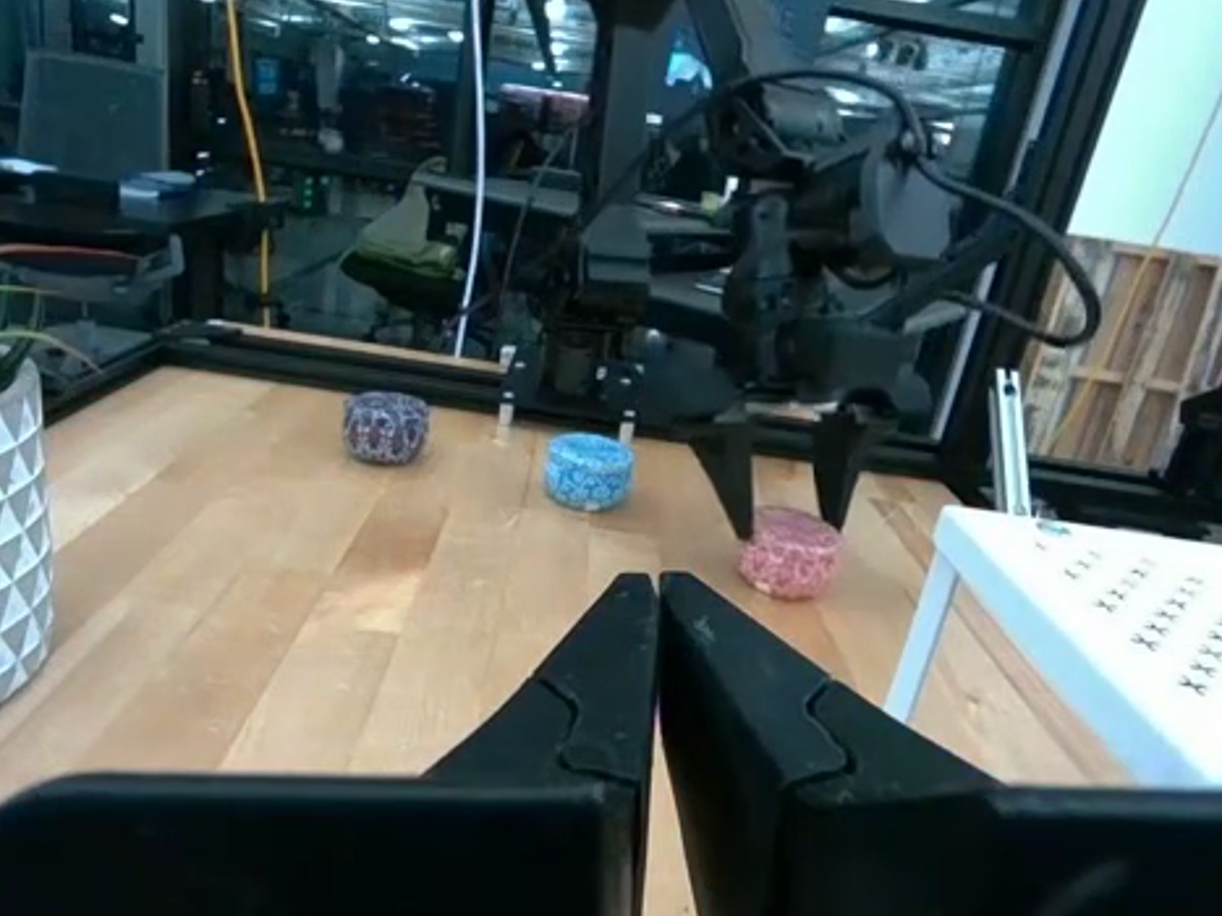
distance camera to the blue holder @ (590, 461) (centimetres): 59
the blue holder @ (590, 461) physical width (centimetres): 6
